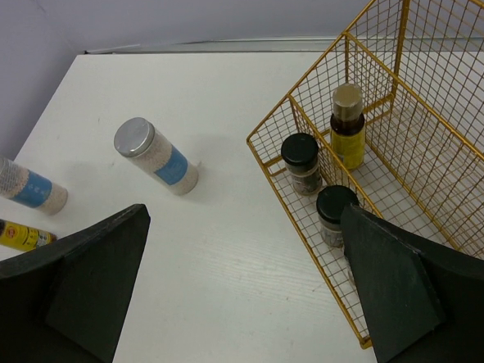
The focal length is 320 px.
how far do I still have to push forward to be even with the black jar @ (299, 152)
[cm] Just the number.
15.9

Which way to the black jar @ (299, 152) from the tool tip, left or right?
right

